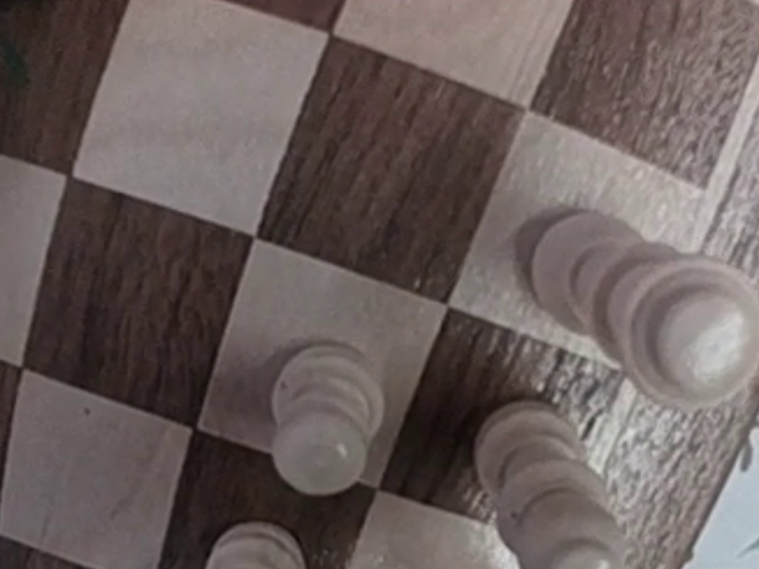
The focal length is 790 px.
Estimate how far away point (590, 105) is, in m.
0.108
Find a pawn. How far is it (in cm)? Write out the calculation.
Location: (683, 321)
Edge pixels: (623, 364), (670, 248)
Apparent span = √((670 − 623)² + (364 − 248)²) = 125 px
Real span ≈ 1.2 cm
Distance from the camera = focal length × real span / apparent span = 790 × 1.2 / 125 = 7.6 cm
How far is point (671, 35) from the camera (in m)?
0.106
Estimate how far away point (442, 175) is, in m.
0.108
